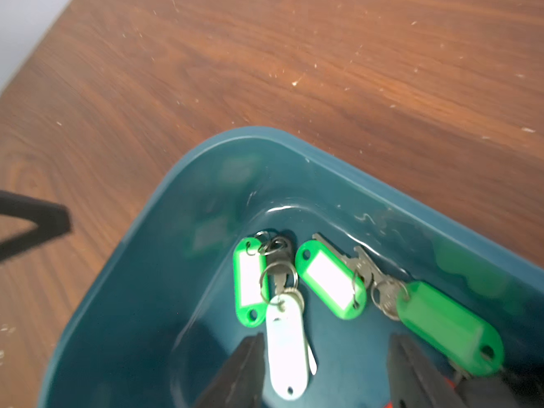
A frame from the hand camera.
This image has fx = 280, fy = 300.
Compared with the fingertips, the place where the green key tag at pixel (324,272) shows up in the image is higher.
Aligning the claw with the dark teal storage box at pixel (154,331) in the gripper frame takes 0.088 m left and 0.043 m down.
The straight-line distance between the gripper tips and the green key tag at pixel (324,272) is 0.060 m.
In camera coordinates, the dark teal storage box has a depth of 0.152 m.
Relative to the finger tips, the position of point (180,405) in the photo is lower.
